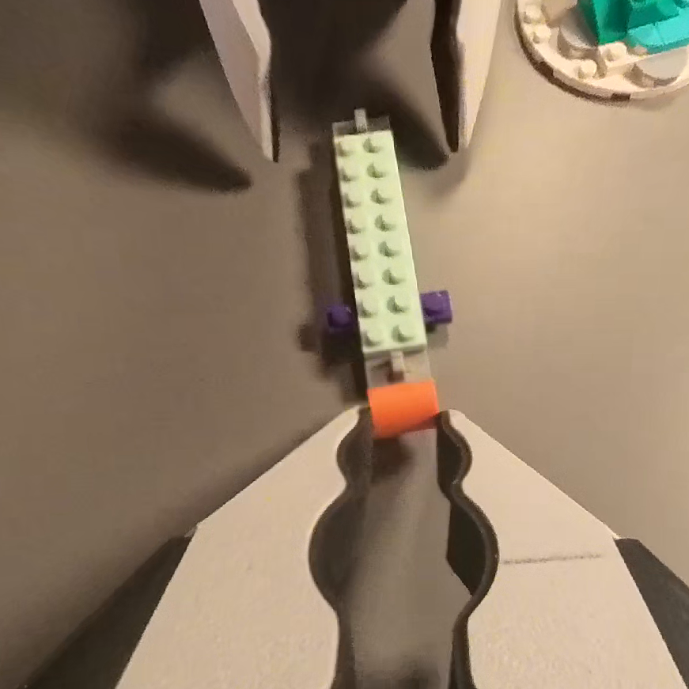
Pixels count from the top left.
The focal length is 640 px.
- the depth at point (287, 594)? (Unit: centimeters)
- 8.2 centimeters.
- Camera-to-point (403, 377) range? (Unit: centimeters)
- 16.1 centimeters.
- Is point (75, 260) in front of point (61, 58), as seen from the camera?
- Yes.
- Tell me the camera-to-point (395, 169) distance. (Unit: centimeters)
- 18.5 centimeters.
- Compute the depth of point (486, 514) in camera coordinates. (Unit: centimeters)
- 9.5 centimeters.
